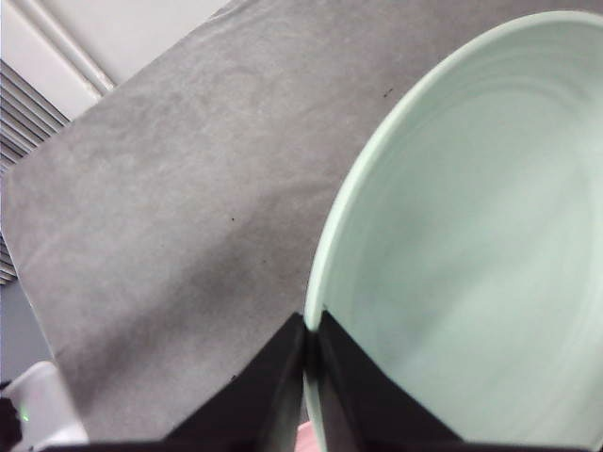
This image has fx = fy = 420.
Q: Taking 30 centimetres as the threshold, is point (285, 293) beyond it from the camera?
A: Yes.
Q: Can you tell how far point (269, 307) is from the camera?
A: 44.1 centimetres.
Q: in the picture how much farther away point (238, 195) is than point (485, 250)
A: 35.9 centimetres.
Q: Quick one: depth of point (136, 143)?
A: 59.7 centimetres.
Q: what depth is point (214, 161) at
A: 54.8 centimetres.
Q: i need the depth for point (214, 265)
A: 48.0 centimetres.
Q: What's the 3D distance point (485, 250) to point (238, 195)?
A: 39.1 centimetres.
